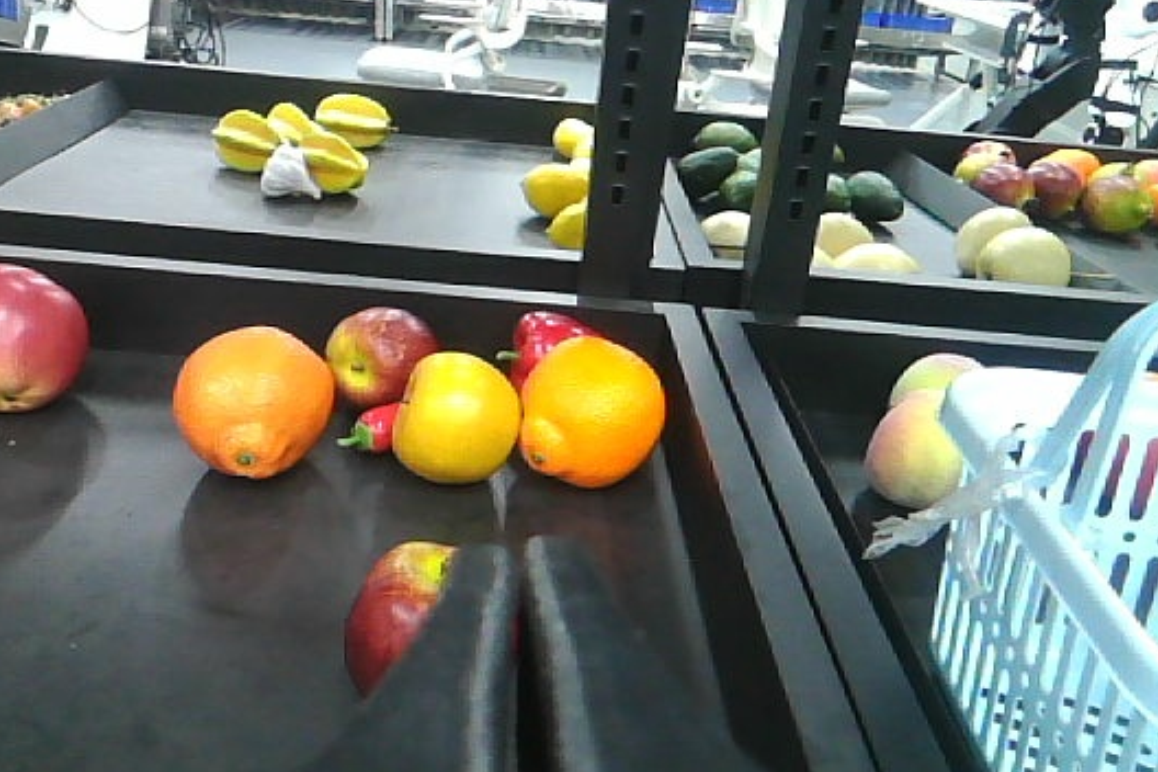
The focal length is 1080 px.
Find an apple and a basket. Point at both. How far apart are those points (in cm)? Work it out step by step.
Apple: pixel (400, 608), depth: about 45.1 cm
Basket: pixel (1104, 586), depth: about 36.4 cm
Difference across the image: about 24.5 cm
Depth difference = 45.1 - 36.4 = 8.7 cm
Total distance = sqrt(difference across the image^2 + depth difference^2) = sqrt(24.5^2 + 8.7^2) = 26.0 cm
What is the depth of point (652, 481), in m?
0.71
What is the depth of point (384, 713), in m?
0.08
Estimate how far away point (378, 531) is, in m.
0.63
